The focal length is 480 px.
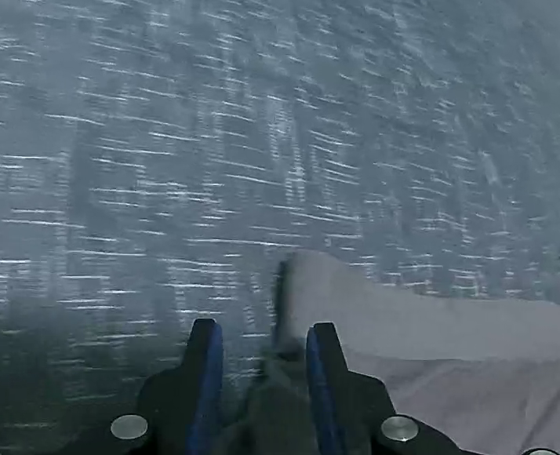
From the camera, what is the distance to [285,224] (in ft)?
0.567

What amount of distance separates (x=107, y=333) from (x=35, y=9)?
126 millimetres

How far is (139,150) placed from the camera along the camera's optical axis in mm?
156

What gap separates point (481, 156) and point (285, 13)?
0.437 ft

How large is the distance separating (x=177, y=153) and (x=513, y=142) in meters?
0.226

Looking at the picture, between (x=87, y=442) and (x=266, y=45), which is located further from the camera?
(x=266, y=45)

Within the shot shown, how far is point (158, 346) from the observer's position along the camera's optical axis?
134 mm

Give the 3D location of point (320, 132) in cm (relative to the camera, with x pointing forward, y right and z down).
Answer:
(20.0, 1.7, -3.9)

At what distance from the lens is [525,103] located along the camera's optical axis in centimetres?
32.4

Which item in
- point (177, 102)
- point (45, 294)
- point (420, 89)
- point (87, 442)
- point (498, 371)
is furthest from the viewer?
point (420, 89)

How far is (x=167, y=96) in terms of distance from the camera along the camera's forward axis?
170 mm

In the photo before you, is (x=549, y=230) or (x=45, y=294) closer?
(x=45, y=294)

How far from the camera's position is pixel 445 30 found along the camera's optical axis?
1.008 ft

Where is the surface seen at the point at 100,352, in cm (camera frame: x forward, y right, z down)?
(12.5, -4.9, 3.5)

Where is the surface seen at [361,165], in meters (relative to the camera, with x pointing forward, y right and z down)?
(0.204, 0.035, -0.026)

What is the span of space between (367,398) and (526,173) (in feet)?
0.800

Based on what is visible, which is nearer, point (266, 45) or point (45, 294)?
point (45, 294)

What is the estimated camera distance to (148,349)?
132 mm

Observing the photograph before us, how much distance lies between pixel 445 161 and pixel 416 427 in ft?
0.597

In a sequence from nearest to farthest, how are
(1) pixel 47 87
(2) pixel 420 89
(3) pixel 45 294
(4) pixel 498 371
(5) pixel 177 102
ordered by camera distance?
(3) pixel 45 294, (1) pixel 47 87, (5) pixel 177 102, (4) pixel 498 371, (2) pixel 420 89

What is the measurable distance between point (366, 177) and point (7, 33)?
0.155m

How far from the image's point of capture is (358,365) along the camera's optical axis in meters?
0.164

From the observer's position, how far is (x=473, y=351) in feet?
0.637
